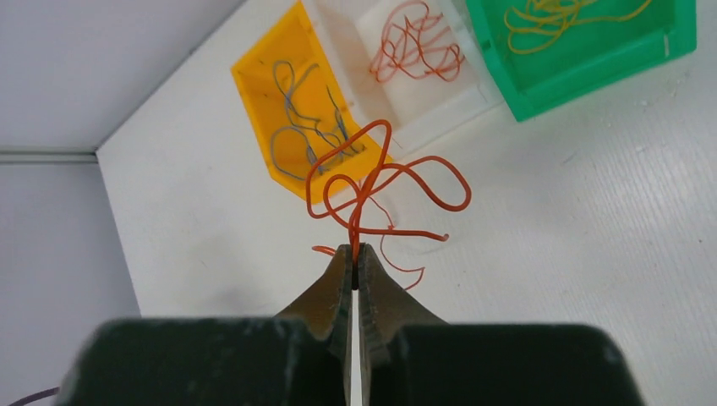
So how far away from us is the spot at x=307, y=304 in this picture?
8.4cm

What distance separates the spot at x=112, y=142 from the camera?
73.4cm

Compute the depth of the spot at x=201, y=258 in camera coordinates.
61.6cm

Based on this photo, what's the distance between the spot at x=112, y=142 and the spot at x=538, y=206?
78.6cm

